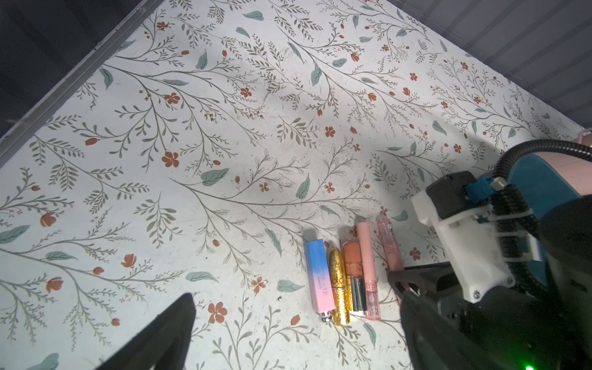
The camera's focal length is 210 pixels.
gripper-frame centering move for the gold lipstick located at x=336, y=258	46 millimetres to the right / 91 millimetres down
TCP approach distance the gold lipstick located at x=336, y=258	115 millimetres
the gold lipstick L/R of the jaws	Right
